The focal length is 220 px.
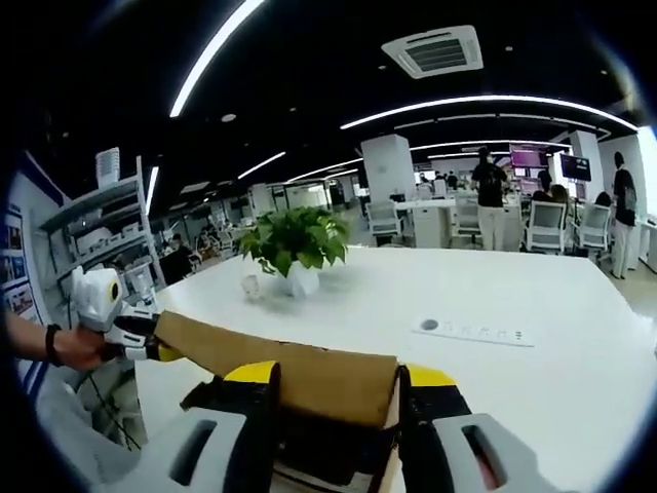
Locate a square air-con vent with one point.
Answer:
[431,50]

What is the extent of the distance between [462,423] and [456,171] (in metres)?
6.797

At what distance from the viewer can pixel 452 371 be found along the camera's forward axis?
310 mm

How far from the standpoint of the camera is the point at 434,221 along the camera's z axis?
2821 millimetres

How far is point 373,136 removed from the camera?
4955 millimetres

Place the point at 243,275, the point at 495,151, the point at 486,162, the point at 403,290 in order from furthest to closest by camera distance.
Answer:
the point at 495,151, the point at 486,162, the point at 243,275, the point at 403,290

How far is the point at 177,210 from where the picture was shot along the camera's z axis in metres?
4.687

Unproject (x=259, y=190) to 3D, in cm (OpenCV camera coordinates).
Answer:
(-225.0, -210.7, 565.4)

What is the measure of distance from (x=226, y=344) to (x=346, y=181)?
6013mm

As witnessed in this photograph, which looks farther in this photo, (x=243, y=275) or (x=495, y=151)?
(x=495, y=151)

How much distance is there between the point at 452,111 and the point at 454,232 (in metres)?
3.024

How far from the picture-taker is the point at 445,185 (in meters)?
4.664

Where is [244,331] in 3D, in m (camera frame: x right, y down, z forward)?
(-0.266, 0.191, 0.560)

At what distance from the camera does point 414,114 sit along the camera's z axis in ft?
12.485

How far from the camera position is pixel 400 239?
3.301m

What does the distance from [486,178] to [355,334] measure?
101.81 inches

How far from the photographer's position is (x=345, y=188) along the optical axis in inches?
224.23

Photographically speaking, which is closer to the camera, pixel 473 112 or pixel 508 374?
pixel 508 374
